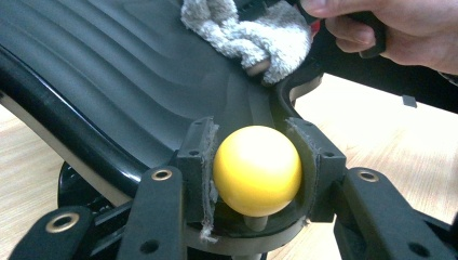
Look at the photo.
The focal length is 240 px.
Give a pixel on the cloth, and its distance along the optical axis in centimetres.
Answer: (254, 33), 19.2 cm
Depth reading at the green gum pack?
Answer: I don't see a green gum pack.
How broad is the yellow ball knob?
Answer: 3.2 cm wide.
